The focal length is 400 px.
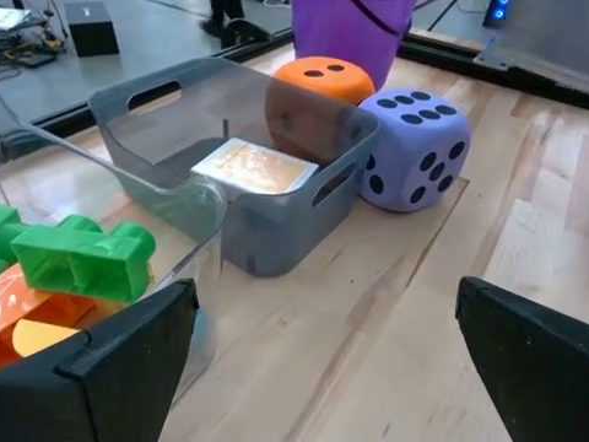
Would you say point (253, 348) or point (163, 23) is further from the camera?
point (163, 23)

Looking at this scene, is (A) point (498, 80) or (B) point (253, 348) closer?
(B) point (253, 348)

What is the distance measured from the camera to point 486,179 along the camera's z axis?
0.396m

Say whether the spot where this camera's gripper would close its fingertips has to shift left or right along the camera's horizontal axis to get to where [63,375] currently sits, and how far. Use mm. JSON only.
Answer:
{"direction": "left", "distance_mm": 44}

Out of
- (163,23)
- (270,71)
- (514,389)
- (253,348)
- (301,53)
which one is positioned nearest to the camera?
(514,389)

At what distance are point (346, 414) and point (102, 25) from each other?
3.768m

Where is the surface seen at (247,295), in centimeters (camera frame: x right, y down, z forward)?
(-3.2, 5.0, 26.5)

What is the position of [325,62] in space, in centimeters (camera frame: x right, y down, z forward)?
(3.0, -15.2, 38.1)

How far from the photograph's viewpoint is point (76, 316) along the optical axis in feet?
0.741

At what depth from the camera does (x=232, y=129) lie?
1.353ft

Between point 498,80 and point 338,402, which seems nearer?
point 338,402

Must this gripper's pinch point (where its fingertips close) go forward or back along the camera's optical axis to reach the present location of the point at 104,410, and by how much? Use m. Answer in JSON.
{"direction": "back", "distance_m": 0.044}

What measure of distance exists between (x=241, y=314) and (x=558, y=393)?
203mm

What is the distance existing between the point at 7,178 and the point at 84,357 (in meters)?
0.361

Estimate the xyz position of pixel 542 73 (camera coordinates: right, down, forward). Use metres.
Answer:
(0.355, -0.211, 0.566)

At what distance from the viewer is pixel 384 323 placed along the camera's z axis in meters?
0.255

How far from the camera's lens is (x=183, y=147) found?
397 millimetres

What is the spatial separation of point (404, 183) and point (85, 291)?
228mm

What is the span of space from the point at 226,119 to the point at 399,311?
259mm

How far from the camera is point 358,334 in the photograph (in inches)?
9.75

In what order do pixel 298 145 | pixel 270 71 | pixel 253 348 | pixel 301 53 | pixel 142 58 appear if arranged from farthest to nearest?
pixel 142 58 > pixel 270 71 > pixel 301 53 > pixel 298 145 > pixel 253 348

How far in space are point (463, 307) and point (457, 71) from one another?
614 millimetres

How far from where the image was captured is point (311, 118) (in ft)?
1.138

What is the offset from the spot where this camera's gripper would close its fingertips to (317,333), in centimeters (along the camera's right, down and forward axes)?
(0.4, 5.0, 13.7)

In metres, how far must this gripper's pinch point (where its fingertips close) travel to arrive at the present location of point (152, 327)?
0.048

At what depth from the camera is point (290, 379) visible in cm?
22.3

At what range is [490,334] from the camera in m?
0.090
